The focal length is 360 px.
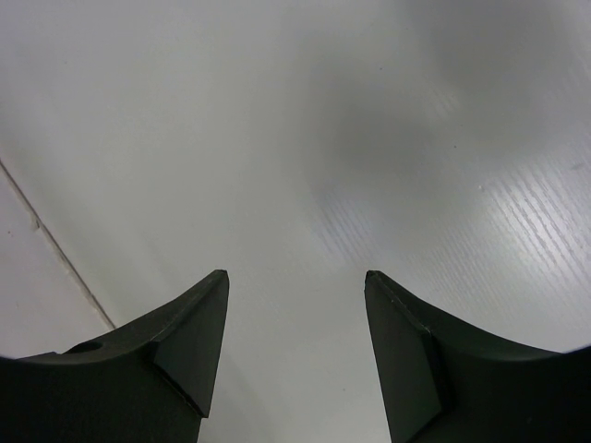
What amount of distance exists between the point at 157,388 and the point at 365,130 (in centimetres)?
19.7

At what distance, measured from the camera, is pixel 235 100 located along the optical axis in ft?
0.866

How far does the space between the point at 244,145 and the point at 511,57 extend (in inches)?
6.97

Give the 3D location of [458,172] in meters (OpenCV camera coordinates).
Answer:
(0.094, -0.033, 0.218)

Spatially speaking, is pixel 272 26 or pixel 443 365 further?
pixel 272 26

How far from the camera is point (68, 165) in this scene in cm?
36.3

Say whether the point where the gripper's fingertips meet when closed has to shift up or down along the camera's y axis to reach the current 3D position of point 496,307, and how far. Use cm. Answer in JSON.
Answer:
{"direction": "down", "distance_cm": 3.2}

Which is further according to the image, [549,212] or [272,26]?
[272,26]

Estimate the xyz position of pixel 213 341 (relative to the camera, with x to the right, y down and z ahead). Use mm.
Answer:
(-30, 39, 123)

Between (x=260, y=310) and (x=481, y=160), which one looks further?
(x=260, y=310)

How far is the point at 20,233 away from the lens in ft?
1.402

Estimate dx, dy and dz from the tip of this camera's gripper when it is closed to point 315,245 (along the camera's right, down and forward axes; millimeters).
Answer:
(13, -7, 127)

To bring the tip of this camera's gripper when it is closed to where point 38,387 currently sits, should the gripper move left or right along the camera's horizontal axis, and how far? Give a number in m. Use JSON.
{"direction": "left", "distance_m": 0.030}

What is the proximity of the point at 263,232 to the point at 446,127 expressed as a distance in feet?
0.501

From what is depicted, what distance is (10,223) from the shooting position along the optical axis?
429 millimetres

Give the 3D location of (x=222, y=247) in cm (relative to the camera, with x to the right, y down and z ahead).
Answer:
(-6.9, 1.9, 31.3)

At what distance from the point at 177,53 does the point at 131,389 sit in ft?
0.883

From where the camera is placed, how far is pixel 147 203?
334 millimetres

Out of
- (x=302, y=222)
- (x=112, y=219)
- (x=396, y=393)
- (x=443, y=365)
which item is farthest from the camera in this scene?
(x=112, y=219)

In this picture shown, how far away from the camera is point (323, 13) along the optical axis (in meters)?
0.221

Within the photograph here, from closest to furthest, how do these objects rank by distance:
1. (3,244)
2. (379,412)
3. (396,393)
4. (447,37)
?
(396,393), (447,37), (379,412), (3,244)

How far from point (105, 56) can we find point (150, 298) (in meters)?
0.230

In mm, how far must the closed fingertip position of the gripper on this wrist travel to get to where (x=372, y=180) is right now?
117

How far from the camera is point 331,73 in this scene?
23.0 centimetres

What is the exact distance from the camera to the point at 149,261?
35.7cm

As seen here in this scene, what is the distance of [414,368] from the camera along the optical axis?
0.087 metres

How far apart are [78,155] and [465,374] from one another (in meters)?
0.394
